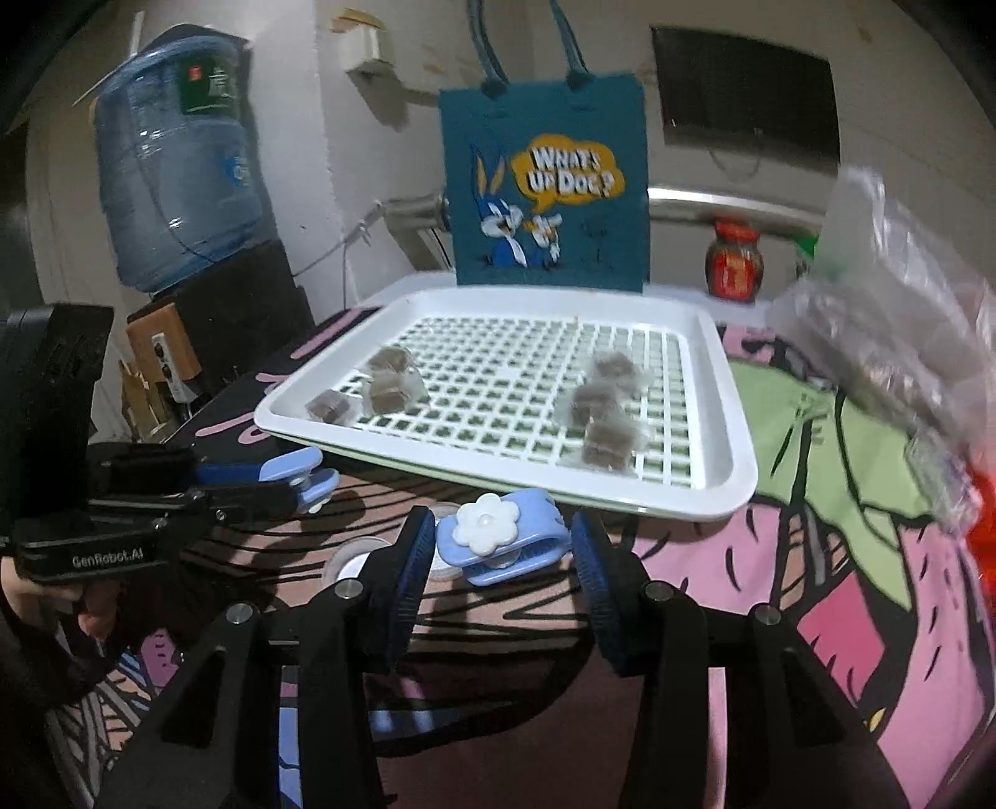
how far is the red-lidded jar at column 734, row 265 from the camera along each axis (x right, y down, z forward)? give three numbers in mm.
(297, -193, 392)

Tell me the coordinates of the flower-topped blue clip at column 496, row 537 in the camera's frame of reference, where the axes are x right, y down, z forward, in mm.
(-1, 35, 109)

